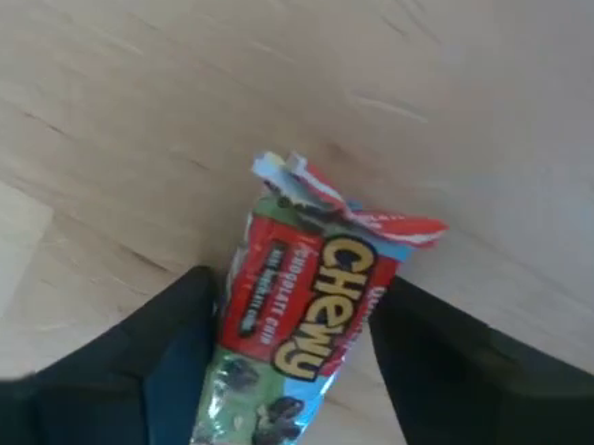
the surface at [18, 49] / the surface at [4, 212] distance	0.034 m
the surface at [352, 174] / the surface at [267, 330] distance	0.036 m
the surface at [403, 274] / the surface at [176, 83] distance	0.064 m
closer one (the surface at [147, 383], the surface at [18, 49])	the surface at [147, 383]
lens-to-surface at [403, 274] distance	0.102 m
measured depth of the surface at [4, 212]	0.089 m
